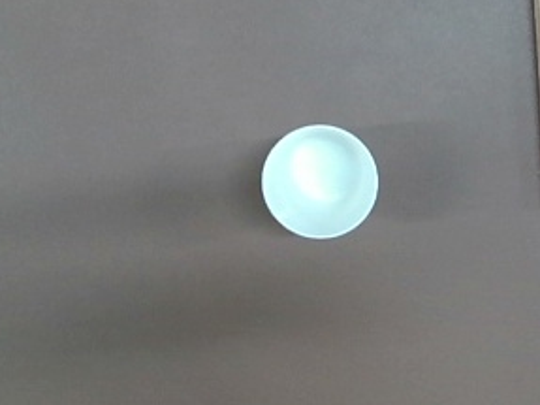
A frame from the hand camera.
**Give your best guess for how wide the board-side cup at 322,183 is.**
7.9 cm.

